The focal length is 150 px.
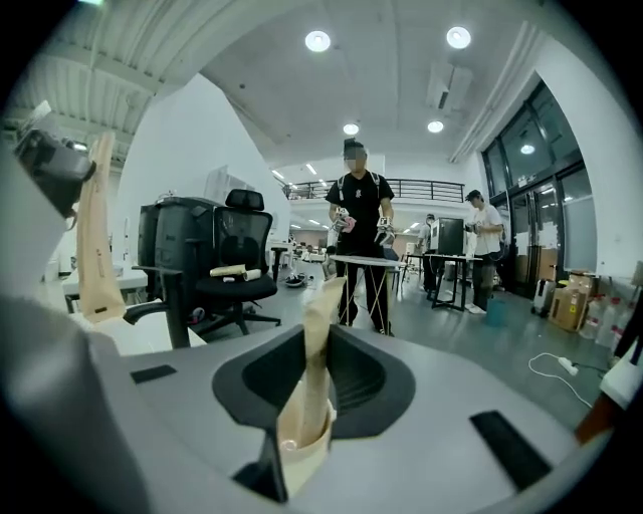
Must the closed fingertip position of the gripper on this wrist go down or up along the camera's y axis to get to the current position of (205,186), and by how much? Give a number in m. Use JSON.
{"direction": "up", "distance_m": 1.215}

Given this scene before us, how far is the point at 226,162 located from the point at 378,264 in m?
3.27

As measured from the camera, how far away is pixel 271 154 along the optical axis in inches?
253.53

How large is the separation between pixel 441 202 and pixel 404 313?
192.10 inches

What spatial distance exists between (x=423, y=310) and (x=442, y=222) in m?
1.16

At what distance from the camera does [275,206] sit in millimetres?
4248

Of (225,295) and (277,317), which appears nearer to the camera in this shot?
(225,295)

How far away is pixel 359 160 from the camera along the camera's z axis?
1073mm

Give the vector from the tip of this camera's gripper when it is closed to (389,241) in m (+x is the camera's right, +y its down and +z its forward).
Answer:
(0.471, -0.137, 0.845)

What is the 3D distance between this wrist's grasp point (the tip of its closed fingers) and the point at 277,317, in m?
1.49

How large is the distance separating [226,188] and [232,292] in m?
2.13

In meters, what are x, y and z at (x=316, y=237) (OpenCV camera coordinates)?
(-0.127, -0.831, 7.523)

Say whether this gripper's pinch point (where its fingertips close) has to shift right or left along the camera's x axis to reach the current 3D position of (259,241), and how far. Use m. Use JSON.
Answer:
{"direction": "left", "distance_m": 0.526}

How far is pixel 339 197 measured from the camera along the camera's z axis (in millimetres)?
1246

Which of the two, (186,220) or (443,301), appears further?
(443,301)

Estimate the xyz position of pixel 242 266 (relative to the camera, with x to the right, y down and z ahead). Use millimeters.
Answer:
(-570, 93, 1050)

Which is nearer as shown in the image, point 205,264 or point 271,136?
point 205,264

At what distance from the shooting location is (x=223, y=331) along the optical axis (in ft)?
3.33

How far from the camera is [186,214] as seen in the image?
937mm

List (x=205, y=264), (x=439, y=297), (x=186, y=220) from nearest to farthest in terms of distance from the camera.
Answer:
(x=186, y=220) → (x=205, y=264) → (x=439, y=297)

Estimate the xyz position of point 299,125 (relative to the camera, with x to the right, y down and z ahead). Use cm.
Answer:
(-76.9, -503.8, 487.9)

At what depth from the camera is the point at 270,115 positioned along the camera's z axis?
4402 mm

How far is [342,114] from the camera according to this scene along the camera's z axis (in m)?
4.18

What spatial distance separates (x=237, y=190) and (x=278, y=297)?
4.678ft

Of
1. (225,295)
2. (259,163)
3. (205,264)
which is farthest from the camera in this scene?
(259,163)

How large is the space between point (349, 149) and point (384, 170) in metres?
5.68

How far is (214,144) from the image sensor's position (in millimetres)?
2049
